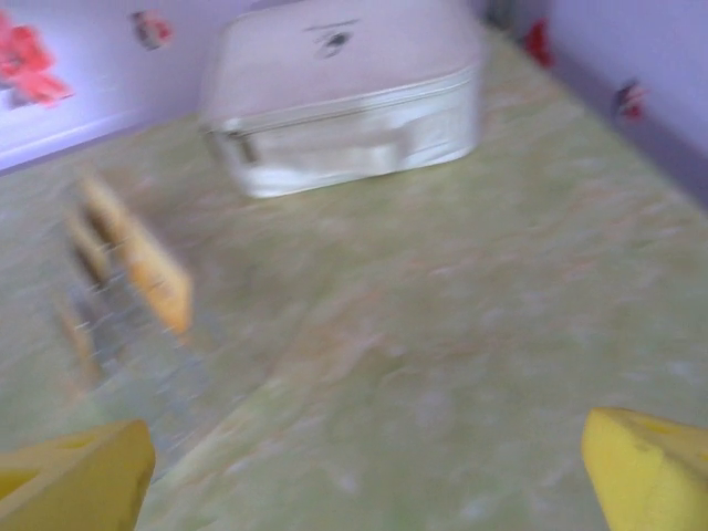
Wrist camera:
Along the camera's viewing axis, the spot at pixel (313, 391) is 12.1 inches out.
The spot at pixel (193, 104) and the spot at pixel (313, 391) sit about 17.9 inches from each other.
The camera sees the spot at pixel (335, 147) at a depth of 15.1 inches.
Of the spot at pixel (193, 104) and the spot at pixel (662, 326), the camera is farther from the spot at pixel (193, 104).
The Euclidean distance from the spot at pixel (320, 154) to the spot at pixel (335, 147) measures 0.6 inches.
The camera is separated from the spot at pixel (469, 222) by 14.7 inches.
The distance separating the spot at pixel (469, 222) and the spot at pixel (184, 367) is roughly 10.4 inches.
